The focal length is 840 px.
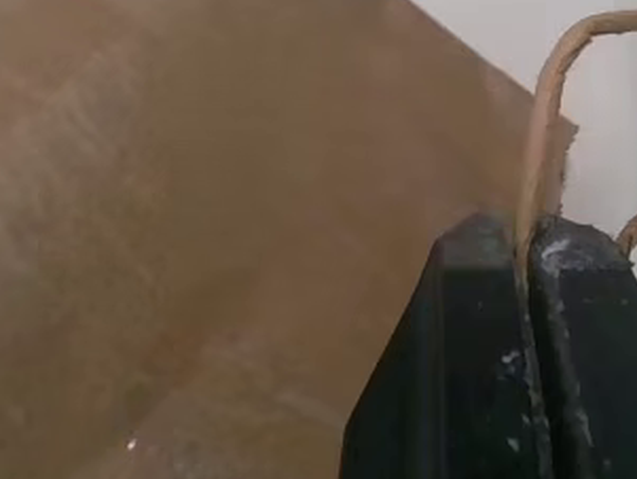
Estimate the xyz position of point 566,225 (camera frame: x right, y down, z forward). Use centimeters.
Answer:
(2.5, -0.1, 8.4)

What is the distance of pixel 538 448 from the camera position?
60 millimetres

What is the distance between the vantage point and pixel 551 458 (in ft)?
0.200

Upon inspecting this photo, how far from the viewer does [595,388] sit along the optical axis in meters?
0.063

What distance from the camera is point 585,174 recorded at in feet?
0.692

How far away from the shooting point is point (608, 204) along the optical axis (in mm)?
202

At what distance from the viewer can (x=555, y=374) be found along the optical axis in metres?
0.065

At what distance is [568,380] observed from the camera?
2.50 inches

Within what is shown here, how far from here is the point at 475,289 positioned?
7.5 cm

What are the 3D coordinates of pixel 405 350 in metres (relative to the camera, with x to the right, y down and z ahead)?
(0.007, 0.009, 0.071)

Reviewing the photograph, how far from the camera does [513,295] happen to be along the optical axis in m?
0.073
